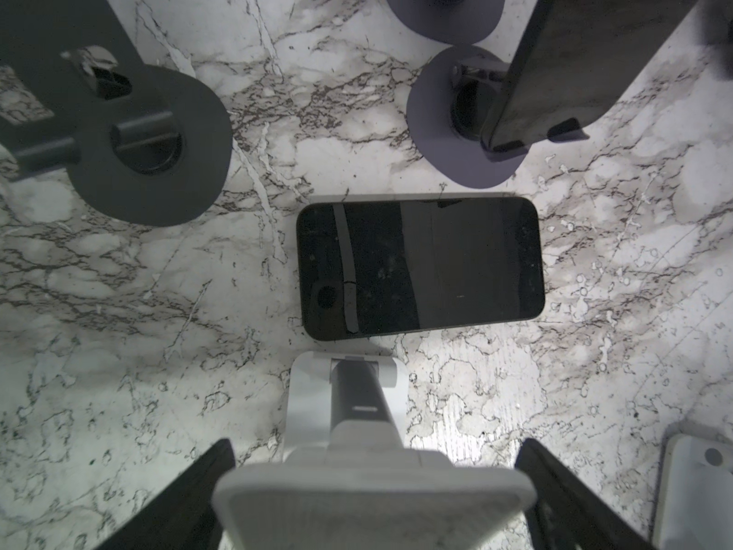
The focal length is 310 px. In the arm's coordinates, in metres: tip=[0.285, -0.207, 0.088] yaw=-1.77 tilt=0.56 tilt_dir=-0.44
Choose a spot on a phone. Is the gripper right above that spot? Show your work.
Phone: pixel (405, 266)
Going straight down, the gripper lands at: (348, 388)
Gap right in the image ≈ 0.033 m
Gap up in the image ≈ 0.066 m
Image right, in the arm's axes = (cos(yaw), sin(yaw)) = (cos(-1.77), sin(-1.77)) = (-0.198, -0.980)
Image up, in the arm's axes = (-sin(yaw), cos(yaw)) = (0.980, -0.198)
Move = gap right × image right + gap up × image up = 0.033 × (-0.198, -0.980) + 0.066 × (0.980, -0.198) = (0.058, -0.045) m
Goal = tip + move = (0.285, -0.207) + (0.058, -0.045) = (0.343, -0.252) m
Distance to move = √(0.058² + (-0.045)²) = 0.073 m
Lined up (within 0.02 m)? 0.073 ≥ 0.02, so no
